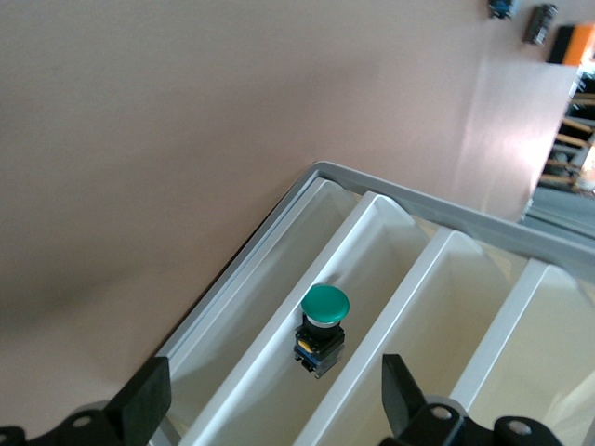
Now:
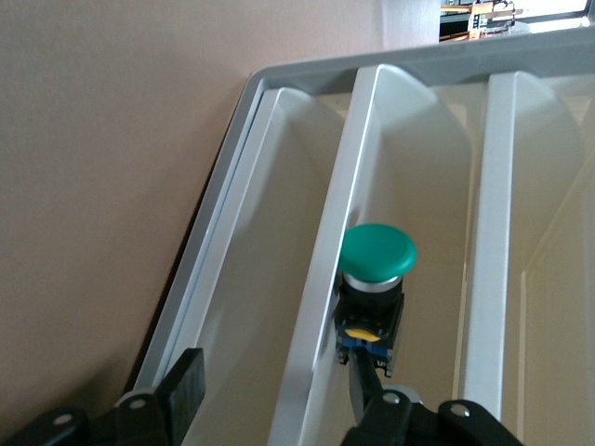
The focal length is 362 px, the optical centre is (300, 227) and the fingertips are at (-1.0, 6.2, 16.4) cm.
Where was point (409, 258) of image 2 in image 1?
[340, 315]
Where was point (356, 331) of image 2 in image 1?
[303, 343]
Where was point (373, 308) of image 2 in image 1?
[316, 335]
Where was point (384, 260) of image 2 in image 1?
[324, 310]
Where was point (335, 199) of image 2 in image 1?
[317, 264]
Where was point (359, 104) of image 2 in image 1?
[357, 212]
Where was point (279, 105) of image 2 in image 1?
[322, 189]
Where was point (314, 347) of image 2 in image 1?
[270, 337]
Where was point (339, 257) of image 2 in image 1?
[303, 298]
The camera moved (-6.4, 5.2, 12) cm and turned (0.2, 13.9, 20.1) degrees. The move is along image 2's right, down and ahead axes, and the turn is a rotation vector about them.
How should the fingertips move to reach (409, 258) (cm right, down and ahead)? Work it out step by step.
Same point in image 1: (340, 315)
Lens distortion: small
Corrected for the turn = (340, 315) rotated by (-0.2, -13.9, -20.1) degrees = (282, 312)
Parallax in x = 282 - 409 = -127 px
Pixels from centre = 282 - 300 = -18 px
Depth = (focal length × move right - pixels from centre × move ahead) / parallax = (362 × (-6.4) - (-18) × 12) / (-127) = (-2316.8 - (-216)) / (-127) = -2100.8 / (-127) = 16.5 cm
Right of the camera = (x - centre x) × depth / focal length = (409 - 300) × 16.5 / 362 = 5.0 cm
Down from the camera = (y - centre y) × depth / focal length = (258 - 227) × 16.5 / 362 = 1.4 cm
From the fingertips = (right, down, depth) - fingertips = (5.0, 1.4, 16.5) - (-1.0, 6.2, 16.4) = (6.0, -4.8, 0.1) cm
Between the fingers? no
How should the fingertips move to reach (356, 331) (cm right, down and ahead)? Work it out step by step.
Same point in image 1: (303, 343)
Lens distortion: small
Corrected for the turn = (303, 343) rotated by (-0.2, -13.9, -20.1) degrees = (257, 353)
Parallax in x = 257 - 356 = -99 px
Pixels from centre = 257 - 300 = -43 px
Depth = (focal length × move right - pixels from centre × move ahead) / parallax = (362 × (-6.4) - (-43) × 12) / (-99) = (-2316.8 - (-516)) / (-99) = -1800.8 / (-99) = 18.2 cm
Right of the camera = (x - centre x) × depth / focal length = (356 - 300) × 18.2 / 362 = 2.8 cm
Down from the camera = (y - centre y) × depth / focal length = (331 - 227) × 18.2 / 362 = 5.2 cm
From the fingertips = (right, down, depth) - fingertips = (2.8, 5.2, 18.2) - (-1.0, 6.2, 16.4) = (3.8, -1.0, 1.8) cm
Between the fingers? no
